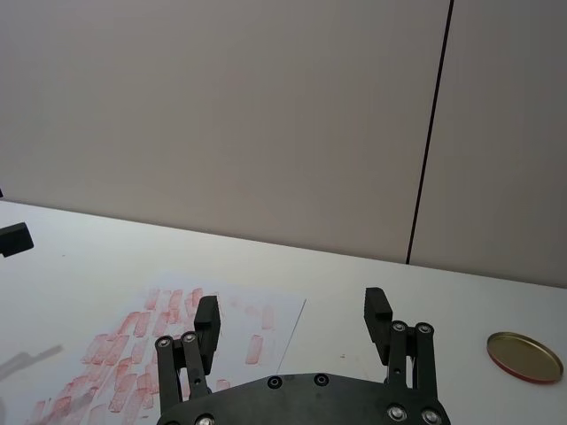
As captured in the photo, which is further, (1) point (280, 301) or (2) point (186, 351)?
(1) point (280, 301)

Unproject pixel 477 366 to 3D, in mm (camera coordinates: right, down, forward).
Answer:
(200, 157, 354)

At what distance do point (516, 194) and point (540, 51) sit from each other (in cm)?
16.7

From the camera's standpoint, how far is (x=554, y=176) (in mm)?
423

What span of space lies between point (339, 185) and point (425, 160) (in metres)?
0.12

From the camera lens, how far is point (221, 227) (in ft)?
1.96

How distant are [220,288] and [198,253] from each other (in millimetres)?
97

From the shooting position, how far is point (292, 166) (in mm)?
520

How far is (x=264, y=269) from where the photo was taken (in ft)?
1.65

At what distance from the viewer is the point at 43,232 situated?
58.4 cm

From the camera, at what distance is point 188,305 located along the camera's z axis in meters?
0.43

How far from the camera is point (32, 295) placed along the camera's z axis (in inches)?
17.34

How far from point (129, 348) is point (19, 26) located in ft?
1.80

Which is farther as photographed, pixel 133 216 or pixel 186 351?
pixel 133 216

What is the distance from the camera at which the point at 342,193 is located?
0.51 meters

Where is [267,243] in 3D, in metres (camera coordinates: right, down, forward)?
(-0.024, 0.050, 0.568)

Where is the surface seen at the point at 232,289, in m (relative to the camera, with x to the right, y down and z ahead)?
(-0.066, 0.102, 0.461)

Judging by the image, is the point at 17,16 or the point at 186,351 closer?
the point at 186,351

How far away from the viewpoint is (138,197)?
2.060 ft

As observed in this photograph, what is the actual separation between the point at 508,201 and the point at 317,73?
30.0 centimetres

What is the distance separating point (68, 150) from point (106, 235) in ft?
0.61

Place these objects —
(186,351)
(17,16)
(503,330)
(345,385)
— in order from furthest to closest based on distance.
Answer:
(17,16) > (503,330) > (186,351) > (345,385)

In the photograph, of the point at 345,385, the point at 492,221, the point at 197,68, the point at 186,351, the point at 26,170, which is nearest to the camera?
the point at 345,385
